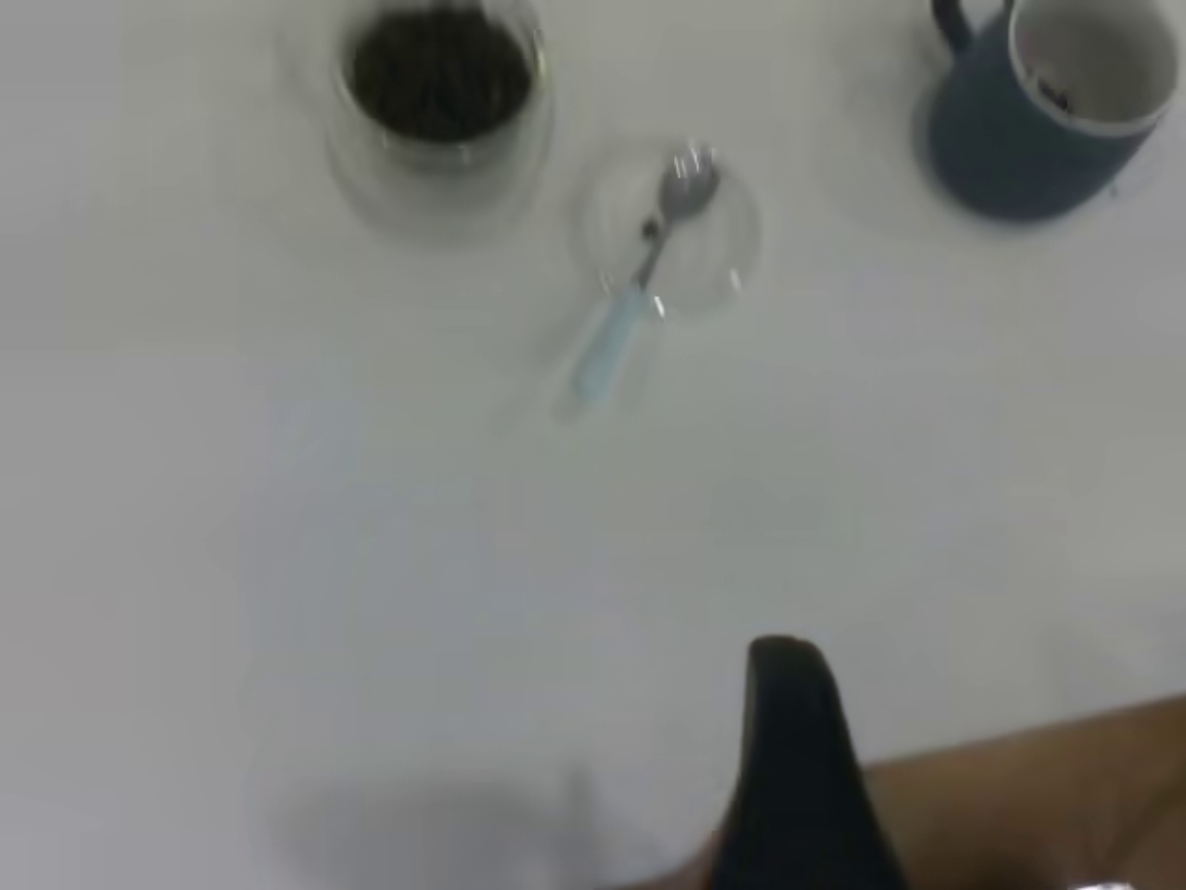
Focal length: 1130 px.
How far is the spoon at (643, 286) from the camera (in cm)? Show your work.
Real size ~ 13.9 cm
Edge pixels: (593, 399), (707, 147)
Size in the image = sqrt((707 - 593)**2 + (399 - 147)**2) = 277 px
Distance from the camera = focal length * real size / size in the image = 1130 * 13.9 / 277 = 56.7 cm
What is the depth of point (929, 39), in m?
0.581
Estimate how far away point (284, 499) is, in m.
0.493
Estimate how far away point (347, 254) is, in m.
0.521
